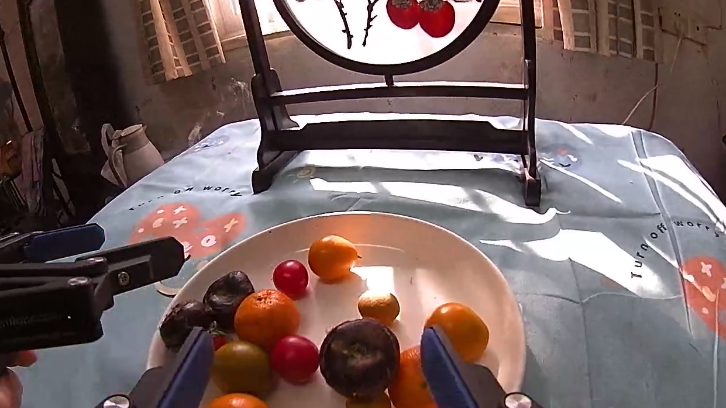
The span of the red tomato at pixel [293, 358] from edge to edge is 30 millimeters.
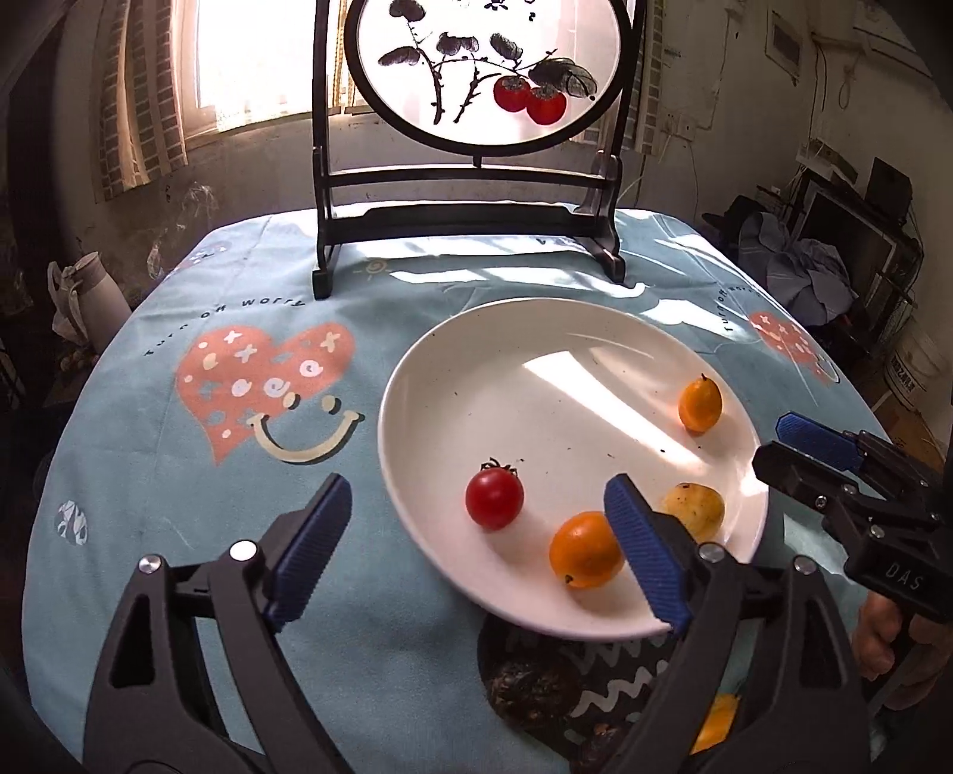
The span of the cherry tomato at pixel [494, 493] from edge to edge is 29 millimeters.
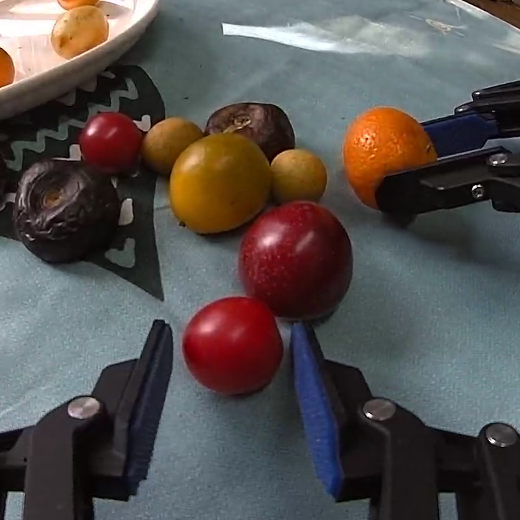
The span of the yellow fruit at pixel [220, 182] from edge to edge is 39 millimeters.
